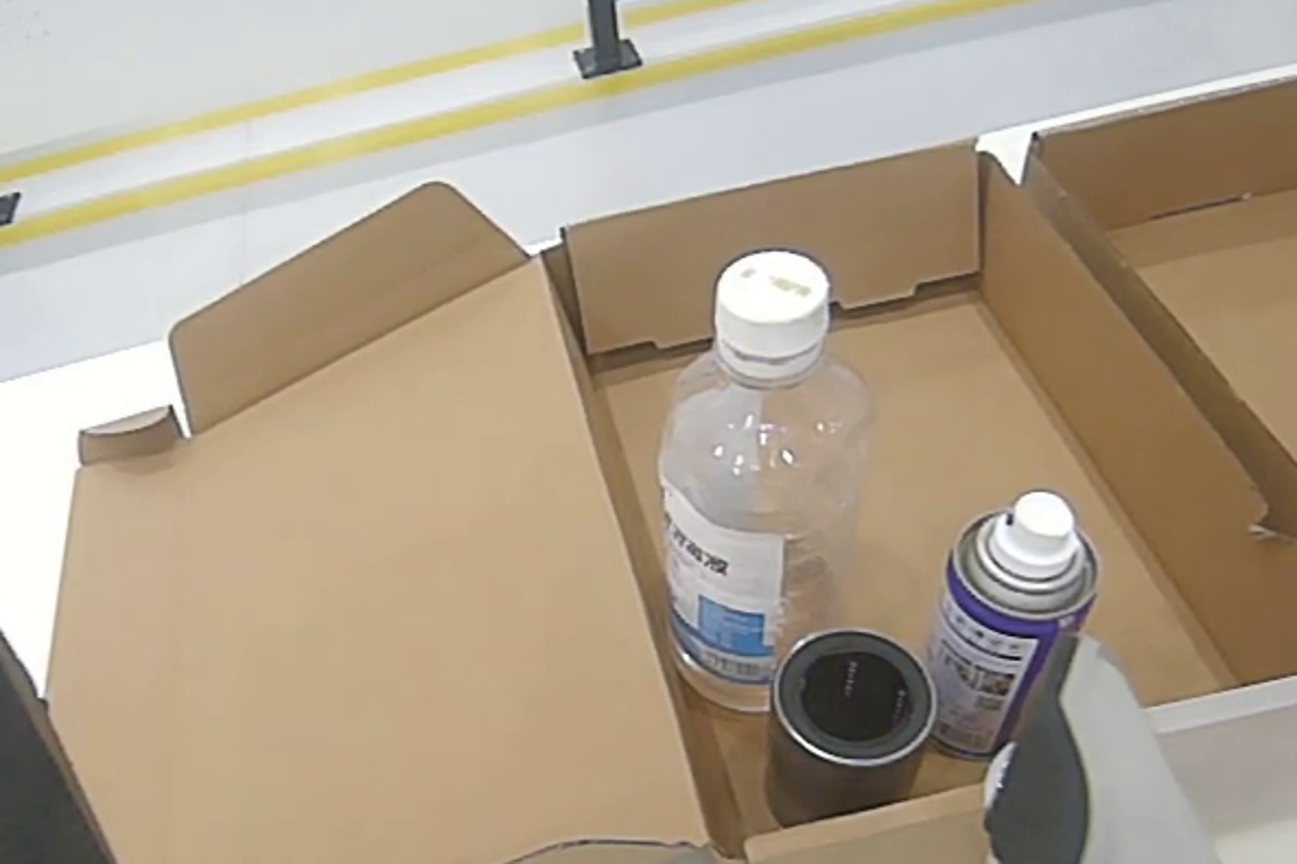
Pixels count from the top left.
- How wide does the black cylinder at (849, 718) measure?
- 4.8 centimeters
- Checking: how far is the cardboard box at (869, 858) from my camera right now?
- 32.7 centimeters
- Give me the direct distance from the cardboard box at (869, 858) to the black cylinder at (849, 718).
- 4.5 centimeters
